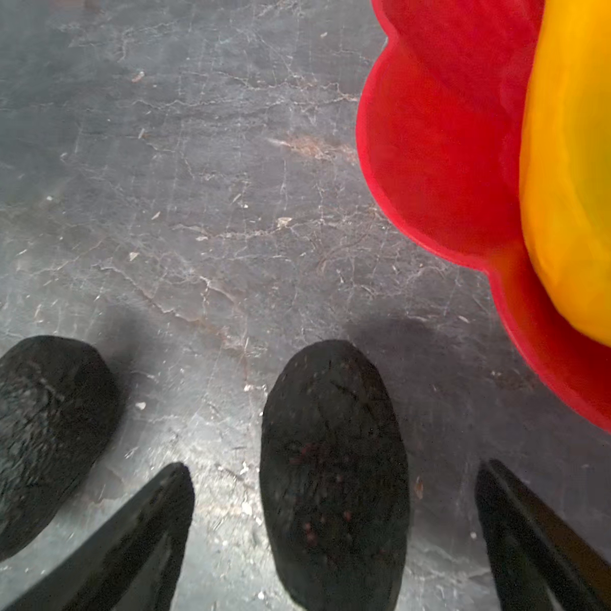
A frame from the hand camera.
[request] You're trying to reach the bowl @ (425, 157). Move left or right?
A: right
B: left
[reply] A
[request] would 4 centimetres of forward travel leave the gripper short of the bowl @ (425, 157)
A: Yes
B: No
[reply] A
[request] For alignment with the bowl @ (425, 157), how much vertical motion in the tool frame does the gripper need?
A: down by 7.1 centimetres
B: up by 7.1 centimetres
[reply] B
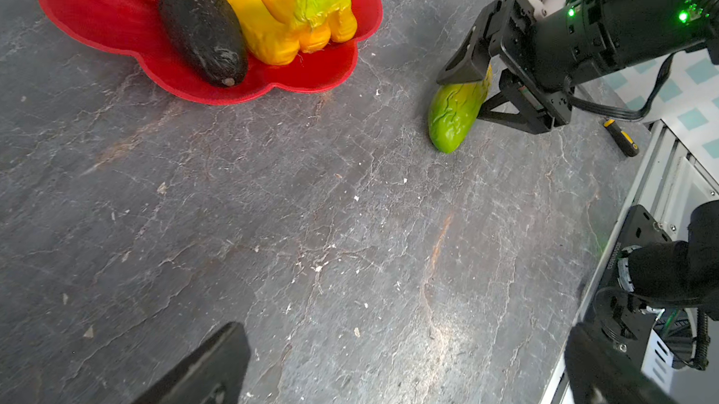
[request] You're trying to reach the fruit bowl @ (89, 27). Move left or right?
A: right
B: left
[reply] B
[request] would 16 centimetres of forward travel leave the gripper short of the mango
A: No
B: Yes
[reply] B
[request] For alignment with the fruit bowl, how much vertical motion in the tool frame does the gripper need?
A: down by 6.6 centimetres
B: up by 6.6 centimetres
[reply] B
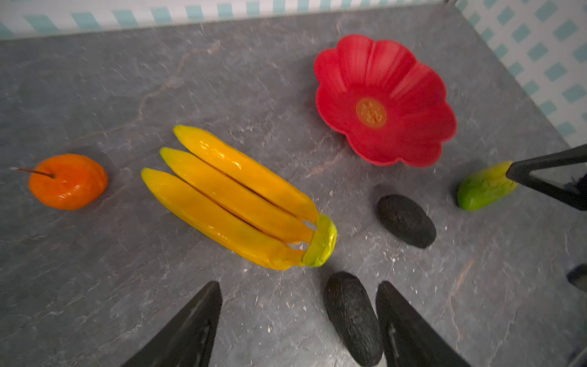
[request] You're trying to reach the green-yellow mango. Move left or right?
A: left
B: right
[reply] B
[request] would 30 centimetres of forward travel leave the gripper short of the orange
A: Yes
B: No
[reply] B
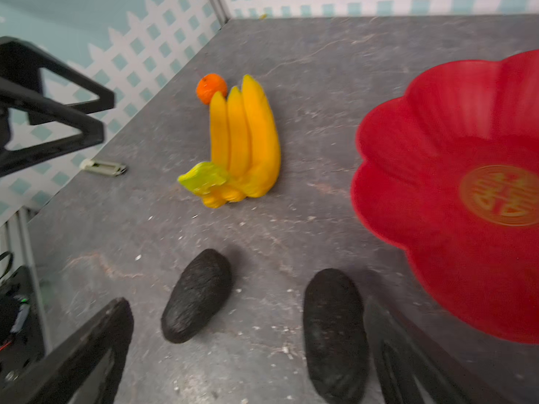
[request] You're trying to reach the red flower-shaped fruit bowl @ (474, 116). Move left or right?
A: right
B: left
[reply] A
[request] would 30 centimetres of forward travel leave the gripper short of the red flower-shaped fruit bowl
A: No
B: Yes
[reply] A
